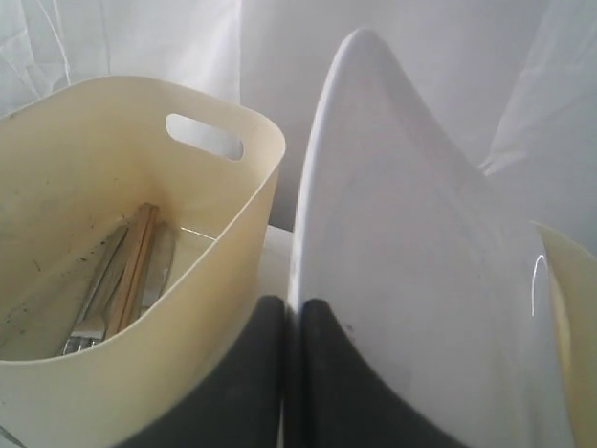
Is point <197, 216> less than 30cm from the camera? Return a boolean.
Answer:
False
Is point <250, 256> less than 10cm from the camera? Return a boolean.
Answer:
False
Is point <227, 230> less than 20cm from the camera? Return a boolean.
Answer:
False
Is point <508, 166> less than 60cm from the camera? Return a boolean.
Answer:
True
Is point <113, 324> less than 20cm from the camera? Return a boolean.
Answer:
False
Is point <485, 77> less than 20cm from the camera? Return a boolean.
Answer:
False
